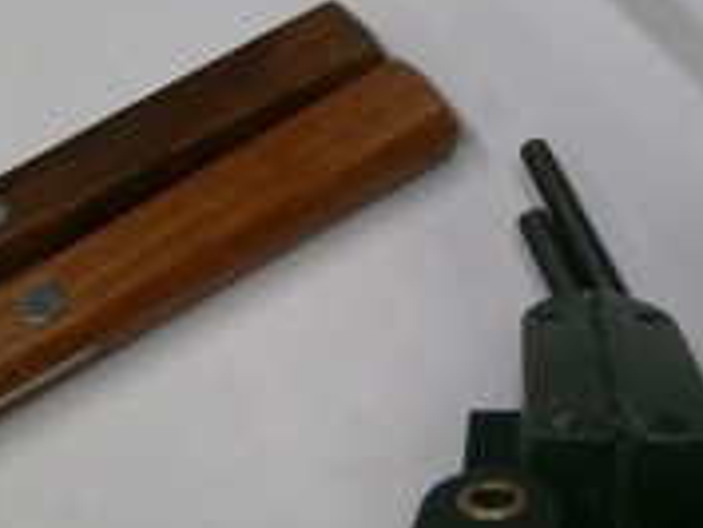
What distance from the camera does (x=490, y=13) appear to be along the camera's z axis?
14.5cm

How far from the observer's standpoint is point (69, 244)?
0.129 m

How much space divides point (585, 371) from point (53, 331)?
7.2 cm

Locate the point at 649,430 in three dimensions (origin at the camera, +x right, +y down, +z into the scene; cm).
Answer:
(2.5, 1.4, 6.8)

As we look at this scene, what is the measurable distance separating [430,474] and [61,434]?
0.164ft

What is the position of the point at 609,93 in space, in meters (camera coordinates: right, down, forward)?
(0.041, -0.027, 0.133)

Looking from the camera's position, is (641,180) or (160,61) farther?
(160,61)

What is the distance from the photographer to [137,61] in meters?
0.154

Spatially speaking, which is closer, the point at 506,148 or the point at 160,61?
the point at 506,148

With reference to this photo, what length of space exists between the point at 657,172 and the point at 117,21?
96 mm

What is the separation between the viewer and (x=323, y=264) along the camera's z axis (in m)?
0.127

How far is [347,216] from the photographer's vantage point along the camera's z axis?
0.428 ft

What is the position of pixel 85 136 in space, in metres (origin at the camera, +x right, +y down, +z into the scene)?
(-0.037, -0.018, 0.134)

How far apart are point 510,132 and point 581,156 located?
0.012m

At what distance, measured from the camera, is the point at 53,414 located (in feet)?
0.406

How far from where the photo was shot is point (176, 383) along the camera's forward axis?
0.123 metres

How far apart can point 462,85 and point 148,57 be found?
0.054m

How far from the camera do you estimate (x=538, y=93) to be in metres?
0.135

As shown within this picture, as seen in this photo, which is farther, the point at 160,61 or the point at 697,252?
the point at 160,61

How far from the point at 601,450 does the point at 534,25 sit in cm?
9.2

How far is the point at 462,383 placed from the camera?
11.4cm
